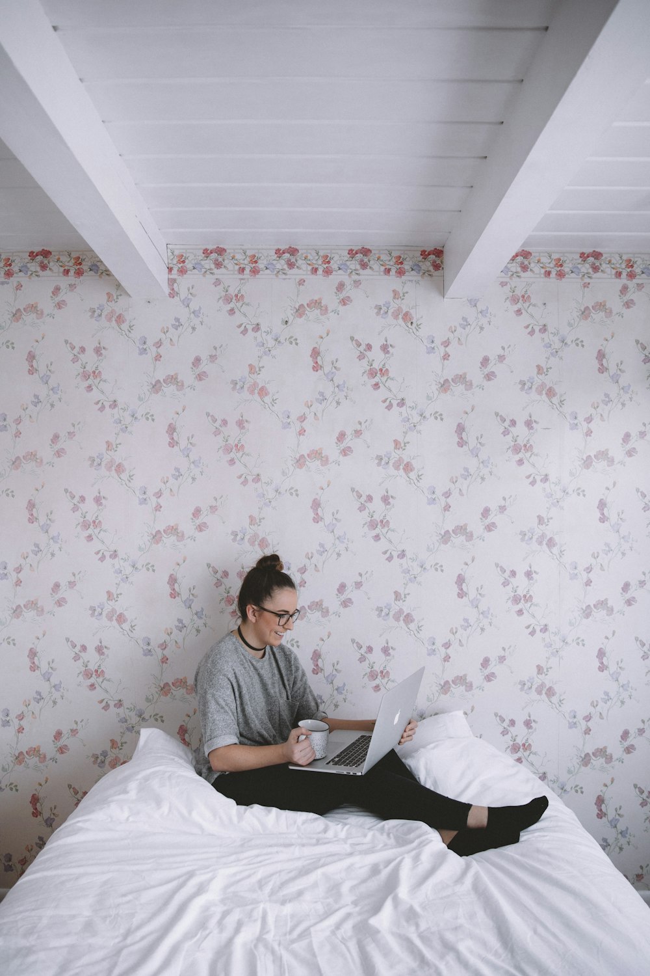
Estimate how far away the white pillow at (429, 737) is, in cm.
233.6
